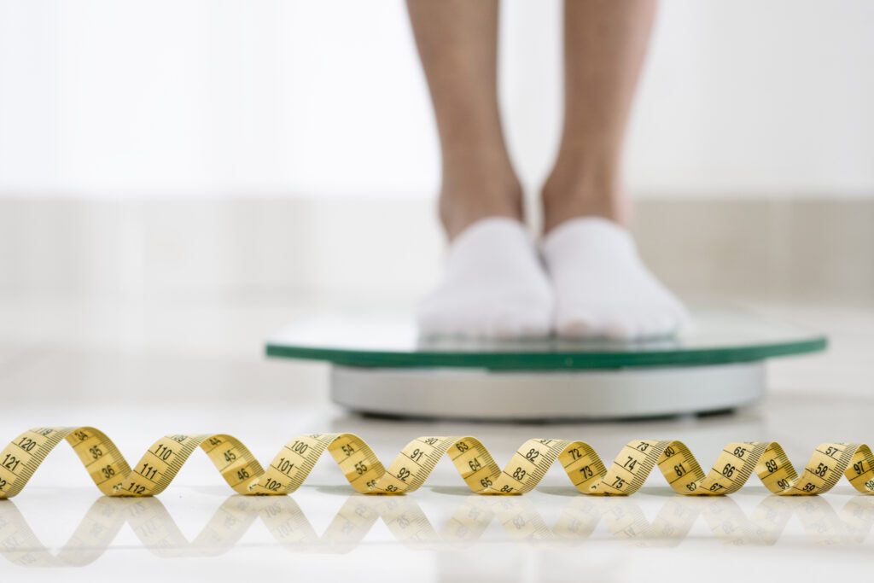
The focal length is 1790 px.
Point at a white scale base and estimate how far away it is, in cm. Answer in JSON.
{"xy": [547, 393], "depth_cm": 103.8}
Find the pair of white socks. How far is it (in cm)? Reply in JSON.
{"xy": [548, 285], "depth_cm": 112.9}
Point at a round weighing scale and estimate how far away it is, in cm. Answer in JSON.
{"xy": [542, 367], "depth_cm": 103.4}
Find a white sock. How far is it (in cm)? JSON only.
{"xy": [607, 285], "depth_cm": 111.5}
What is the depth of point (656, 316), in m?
1.11
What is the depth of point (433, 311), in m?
1.13
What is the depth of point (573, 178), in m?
1.19
